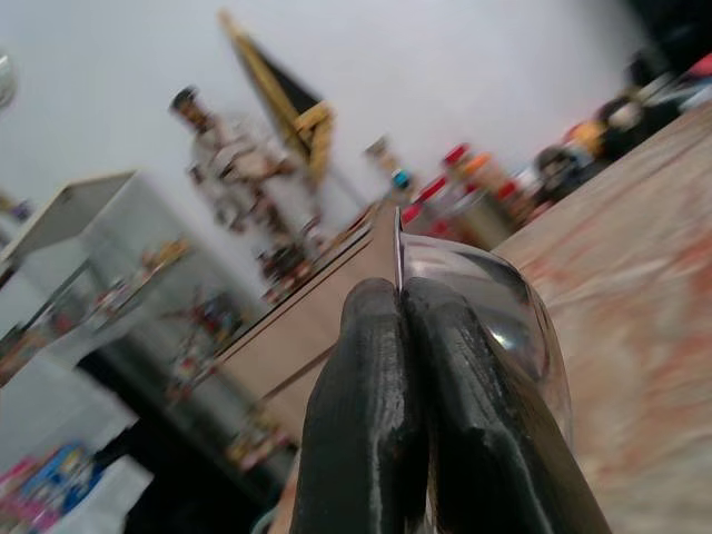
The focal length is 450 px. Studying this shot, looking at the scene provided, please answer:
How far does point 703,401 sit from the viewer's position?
334 millimetres

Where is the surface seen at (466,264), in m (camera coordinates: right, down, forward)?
(0.034, 0.001, 0.139)

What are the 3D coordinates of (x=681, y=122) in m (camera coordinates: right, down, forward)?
(0.592, -0.252, 0.812)

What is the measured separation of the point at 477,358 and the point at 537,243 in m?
0.805

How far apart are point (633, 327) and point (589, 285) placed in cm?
12.5

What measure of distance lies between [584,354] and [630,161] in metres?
0.530

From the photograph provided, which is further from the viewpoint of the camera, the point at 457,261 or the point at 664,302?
the point at 664,302

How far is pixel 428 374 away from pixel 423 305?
1.5 cm

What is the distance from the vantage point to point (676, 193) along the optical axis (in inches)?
23.58

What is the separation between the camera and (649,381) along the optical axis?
1.260 ft

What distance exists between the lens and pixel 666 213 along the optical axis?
575 mm

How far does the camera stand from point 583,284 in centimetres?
57.9

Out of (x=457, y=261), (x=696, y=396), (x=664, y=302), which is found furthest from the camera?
(x=664, y=302)

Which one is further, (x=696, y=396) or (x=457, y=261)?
(x=696, y=396)

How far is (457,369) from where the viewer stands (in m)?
0.064

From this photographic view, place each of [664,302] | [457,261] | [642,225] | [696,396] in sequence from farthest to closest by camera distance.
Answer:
[642,225], [664,302], [696,396], [457,261]

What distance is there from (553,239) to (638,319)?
1.100 ft

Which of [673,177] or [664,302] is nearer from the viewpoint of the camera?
[664,302]

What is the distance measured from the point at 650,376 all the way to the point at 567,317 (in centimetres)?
15.9

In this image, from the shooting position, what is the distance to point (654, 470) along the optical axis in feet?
1.047

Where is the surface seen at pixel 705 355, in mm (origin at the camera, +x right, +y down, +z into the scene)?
(285, 76, 363)

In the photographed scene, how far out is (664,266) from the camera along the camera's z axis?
49.1cm

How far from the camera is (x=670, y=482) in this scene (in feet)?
0.999
